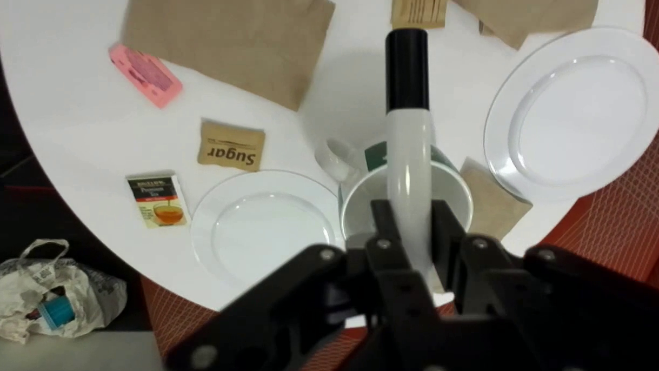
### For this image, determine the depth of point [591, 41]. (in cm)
I'd estimate 36.1 cm.

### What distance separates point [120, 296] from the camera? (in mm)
Looks like 1340 mm.

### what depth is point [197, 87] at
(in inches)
14.5 in from the camera.

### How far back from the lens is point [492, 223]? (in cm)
Close to 46.6 cm.

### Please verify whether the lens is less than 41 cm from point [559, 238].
no

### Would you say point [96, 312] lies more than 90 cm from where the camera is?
yes

